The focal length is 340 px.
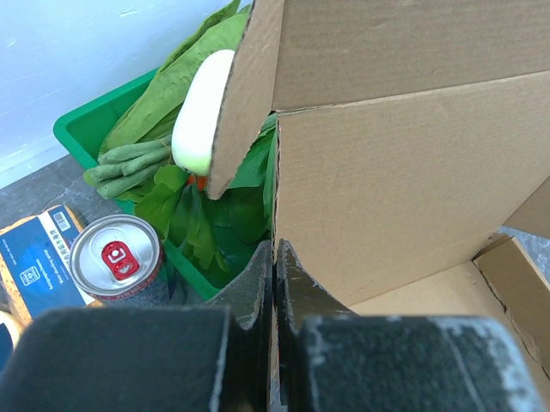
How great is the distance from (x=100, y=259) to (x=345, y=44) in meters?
0.18

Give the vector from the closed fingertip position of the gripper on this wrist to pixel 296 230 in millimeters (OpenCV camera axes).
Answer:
(12, -6, 38)

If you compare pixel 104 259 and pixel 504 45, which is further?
pixel 104 259

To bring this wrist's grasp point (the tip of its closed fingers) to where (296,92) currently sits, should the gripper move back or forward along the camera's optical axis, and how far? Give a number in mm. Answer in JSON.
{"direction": "back", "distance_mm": 31}

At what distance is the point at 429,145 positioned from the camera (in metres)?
0.17

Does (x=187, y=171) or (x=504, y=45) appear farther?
(x=187, y=171)

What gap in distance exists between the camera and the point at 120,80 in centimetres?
39.6

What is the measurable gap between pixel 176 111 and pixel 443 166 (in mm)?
269

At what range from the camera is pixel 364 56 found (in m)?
0.12

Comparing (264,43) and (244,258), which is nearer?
(264,43)

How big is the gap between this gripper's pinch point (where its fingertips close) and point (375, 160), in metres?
0.07

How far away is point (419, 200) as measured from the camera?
0.21 meters

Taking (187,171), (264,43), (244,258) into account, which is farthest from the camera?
(244,258)

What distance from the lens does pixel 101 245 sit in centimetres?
20.2

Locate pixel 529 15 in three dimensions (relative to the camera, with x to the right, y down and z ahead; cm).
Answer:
(9.3, -7.2, 12.5)

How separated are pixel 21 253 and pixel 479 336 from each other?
13.99 inches

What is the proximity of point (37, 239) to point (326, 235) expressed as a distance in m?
0.26

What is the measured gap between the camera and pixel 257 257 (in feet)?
0.40

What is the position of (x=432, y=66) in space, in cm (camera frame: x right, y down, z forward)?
(5.9, -5.5, 13.0)

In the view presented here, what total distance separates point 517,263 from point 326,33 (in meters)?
0.34

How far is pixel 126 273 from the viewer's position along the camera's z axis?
0.20m

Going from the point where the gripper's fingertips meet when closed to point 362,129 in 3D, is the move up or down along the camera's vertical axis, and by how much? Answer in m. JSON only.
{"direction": "up", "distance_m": 0.053}

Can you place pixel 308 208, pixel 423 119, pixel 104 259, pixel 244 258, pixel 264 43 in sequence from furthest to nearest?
pixel 244 258, pixel 104 259, pixel 308 208, pixel 423 119, pixel 264 43

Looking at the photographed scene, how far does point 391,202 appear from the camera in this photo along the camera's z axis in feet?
0.66

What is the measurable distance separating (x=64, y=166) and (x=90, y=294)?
0.24 meters

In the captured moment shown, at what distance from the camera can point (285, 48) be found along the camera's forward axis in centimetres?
10.4

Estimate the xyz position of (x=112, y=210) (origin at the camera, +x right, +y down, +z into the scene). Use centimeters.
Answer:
(-17.8, 0.4, 35.4)
